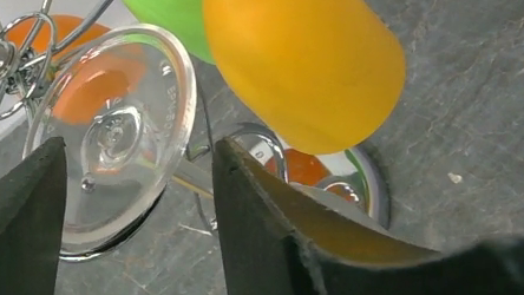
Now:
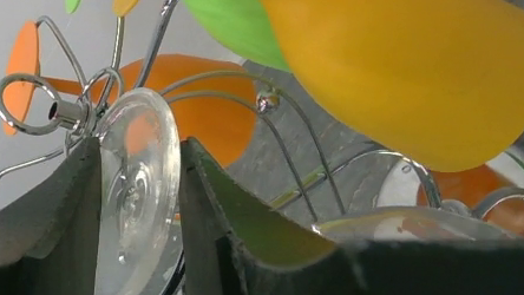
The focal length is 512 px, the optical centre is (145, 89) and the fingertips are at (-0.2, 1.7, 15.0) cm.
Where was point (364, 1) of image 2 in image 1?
out of view
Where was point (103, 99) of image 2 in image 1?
[26, 44]
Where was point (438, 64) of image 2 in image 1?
[330, 59]
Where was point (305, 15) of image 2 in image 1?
out of view
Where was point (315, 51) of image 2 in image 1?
[235, 29]
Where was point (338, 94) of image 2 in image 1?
[244, 72]
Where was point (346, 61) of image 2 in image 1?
[259, 43]
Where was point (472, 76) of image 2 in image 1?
[352, 73]
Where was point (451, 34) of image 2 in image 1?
[343, 36]
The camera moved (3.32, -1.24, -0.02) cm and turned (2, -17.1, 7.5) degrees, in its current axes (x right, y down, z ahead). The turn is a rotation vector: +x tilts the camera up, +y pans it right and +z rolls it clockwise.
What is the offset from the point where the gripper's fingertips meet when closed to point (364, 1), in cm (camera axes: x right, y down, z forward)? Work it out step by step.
In image 1: out of view, so can't triangulate
Depth ≈ 19.6 cm
Right of the camera = (x − centre x) × depth / focal length = (364 − 145) × 19.6 / 512 = 8.4 cm
Down from the camera = (y − centre y) × depth / focal length = (1 − 89) × 19.6 / 512 = -3.4 cm
From the fingertips = (right, down, depth) − fingertips = (8.4, -3.4, 19.6) − (-0.2, 1.7, 15.0) = (8.6, -5.1, 4.6) cm
Is that point where the fingertips would close? no
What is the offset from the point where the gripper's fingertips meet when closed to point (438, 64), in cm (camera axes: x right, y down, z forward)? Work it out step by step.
In image 1: (330, 59)
Lens distortion: small
Corrected for the turn = (330, 59) rotated by (-2, 17.1, -7.5) degrees = (523, 34)
Shift in x = 523 − 438 = 85 px
Pixels from centre = 523 − 145 = 378 px
Depth = (focal length × move right − pixels from centre × move ahead) / shift = (512 × 3.32 − 378 × (-0.02)) / 85 = (1699.84 − (-7.56)) / 85 = 1707.4 / 85 = 20.1 cm
Right of the camera = (x − centre x) × depth / focal length = (438 − 145) × 20.1 / 512 = 11.5 cm
Down from the camera = (y − centre y) × depth / focal length = (64 − 89) × 20.1 / 512 = -1.0 cm
From the fingertips = (right, down, depth) − fingertips = (11.5, -1.0, 20.1) − (-0.2, 1.7, 15.0) = (11.7, -2.7, 5.1) cm
Is that point where the fingertips would close? no
